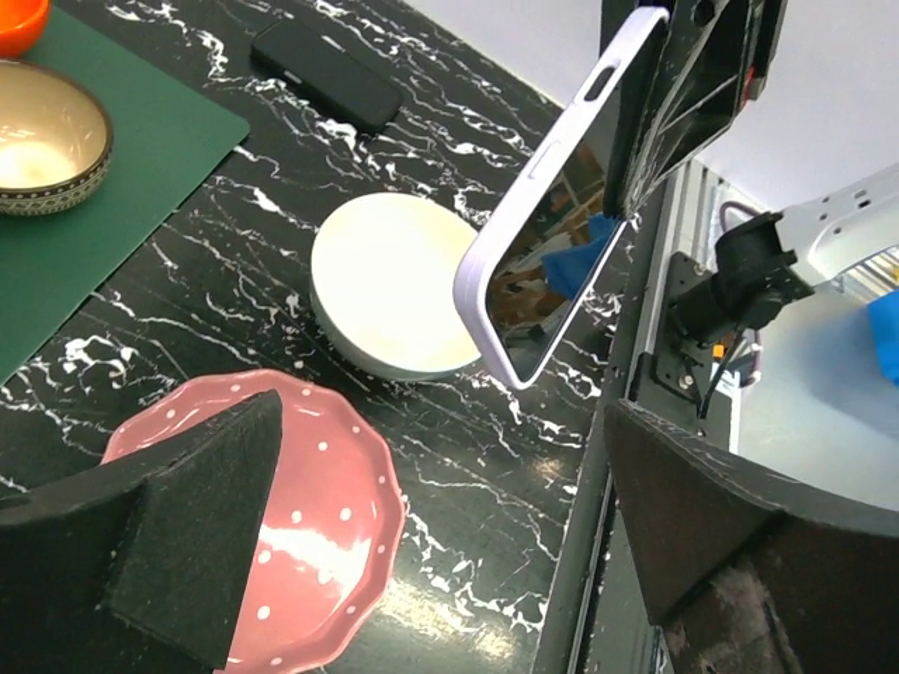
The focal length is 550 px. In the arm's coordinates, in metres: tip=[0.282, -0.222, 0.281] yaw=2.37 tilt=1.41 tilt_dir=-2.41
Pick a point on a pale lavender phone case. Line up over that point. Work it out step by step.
Pale lavender phone case: pixel (542, 167)
Spot straight below the gripper: (298, 554)
Error right in the image: about 0.024 m
Error up in the image: about 0.083 m
Image right, in the arm's axes = (cos(yaw), sin(yaw)) = (cos(2.37), sin(2.37)) = (-0.717, 0.697)
Image up, in the arm's axes = (-sin(yaw), cos(yaw)) = (-0.697, -0.717)
Move = error right * image right + error up * image up = 0.024 * (-0.717, 0.697) + 0.083 * (-0.697, -0.717) = (-0.075, -0.043) m
Target = tip + move = (0.282, -0.222) + (-0.075, -0.043) = (0.207, -0.265) m
Length of the move = sqrt((-0.075)^2 + (-0.043)^2) = 0.086 m
Lined up already (within 0.02 m)? 0.086 >= 0.02, so no
